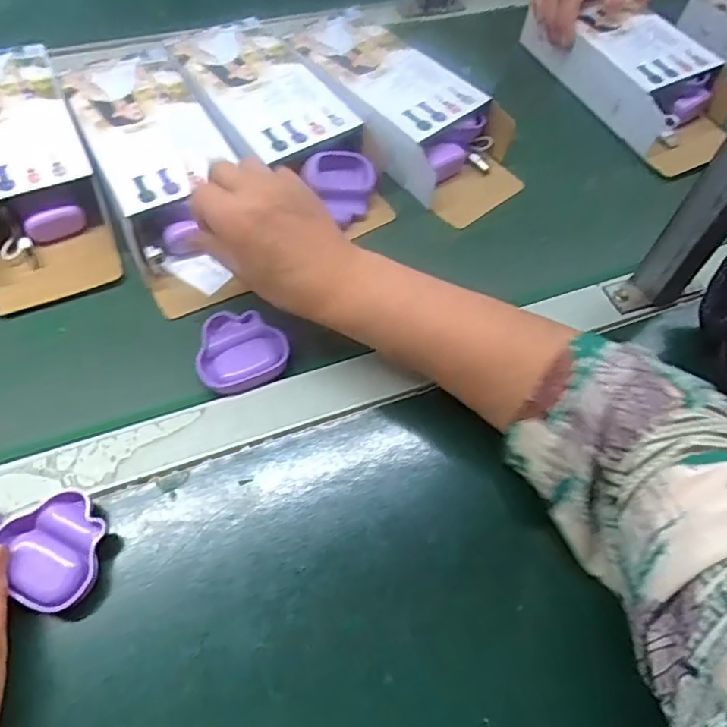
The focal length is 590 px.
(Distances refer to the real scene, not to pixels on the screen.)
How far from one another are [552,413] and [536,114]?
1.096 feet

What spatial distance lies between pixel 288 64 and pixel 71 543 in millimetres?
417

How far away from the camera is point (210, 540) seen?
36.4 centimetres

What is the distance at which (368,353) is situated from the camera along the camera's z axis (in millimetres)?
401

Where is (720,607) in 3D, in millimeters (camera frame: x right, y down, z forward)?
(143, 98, 235)

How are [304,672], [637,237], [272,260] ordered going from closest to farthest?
1. [304,672]
2. [272,260]
3. [637,237]

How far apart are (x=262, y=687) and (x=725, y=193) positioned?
0.404 meters

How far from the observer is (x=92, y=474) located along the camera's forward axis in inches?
14.79

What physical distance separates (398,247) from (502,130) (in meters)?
0.137

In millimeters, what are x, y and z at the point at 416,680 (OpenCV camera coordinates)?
(30, 178, 333)

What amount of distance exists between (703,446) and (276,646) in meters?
0.254

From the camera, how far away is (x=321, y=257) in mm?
370

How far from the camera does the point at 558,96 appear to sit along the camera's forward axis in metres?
0.547

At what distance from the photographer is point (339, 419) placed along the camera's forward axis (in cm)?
40.8

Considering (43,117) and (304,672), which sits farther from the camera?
(43,117)

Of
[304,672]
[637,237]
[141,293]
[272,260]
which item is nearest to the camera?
[304,672]

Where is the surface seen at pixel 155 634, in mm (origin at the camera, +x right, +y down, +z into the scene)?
(-118, 154, 337)

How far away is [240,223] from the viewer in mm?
362

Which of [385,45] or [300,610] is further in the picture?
[385,45]

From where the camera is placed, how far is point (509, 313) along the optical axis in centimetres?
36.2

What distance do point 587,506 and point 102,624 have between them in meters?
0.287

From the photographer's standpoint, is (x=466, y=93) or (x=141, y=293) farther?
(x=466, y=93)

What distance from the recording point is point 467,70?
591 mm
